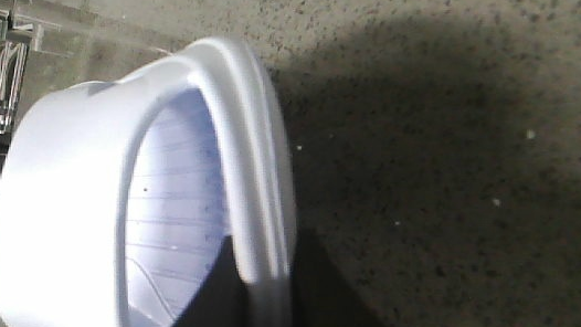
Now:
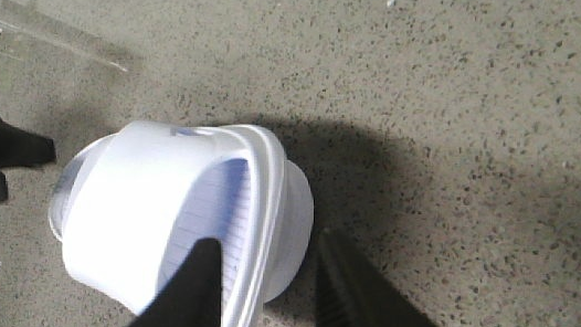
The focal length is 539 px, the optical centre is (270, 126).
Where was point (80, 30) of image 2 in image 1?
[87, 9]
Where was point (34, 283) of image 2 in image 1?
hidden
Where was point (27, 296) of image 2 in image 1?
hidden
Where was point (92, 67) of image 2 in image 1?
[97, 44]
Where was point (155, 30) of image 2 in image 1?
out of view
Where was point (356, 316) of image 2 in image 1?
on the gripper
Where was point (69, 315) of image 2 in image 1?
hidden
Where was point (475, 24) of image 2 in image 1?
out of view
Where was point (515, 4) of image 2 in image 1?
out of view
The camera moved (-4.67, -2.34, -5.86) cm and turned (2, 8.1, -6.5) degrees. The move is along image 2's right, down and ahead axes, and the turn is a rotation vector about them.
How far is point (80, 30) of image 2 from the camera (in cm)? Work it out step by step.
Same point in image 1: (87, 9)
Lens distortion: small
With the camera's turn undone = (87, 9) rotated by (-2, -8.1, 6.5) degrees = (14, -3)
Shift in x = 14 - 80 = -66 px
Pixels from centre = 14 - 270 = -256 px
Depth = (focal length * move right - pixels from centre * move ahead) / shift = (539 * (-4.67) - (-256) * (-5.86)) / (-66) = (-2517.13 - 1500.16) / (-66) = -4017.29 / (-66) = 60.9 cm
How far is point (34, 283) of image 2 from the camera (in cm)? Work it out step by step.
Same point in image 1: hidden, so can't triangulate
Estimated depth: about 50.0 cm
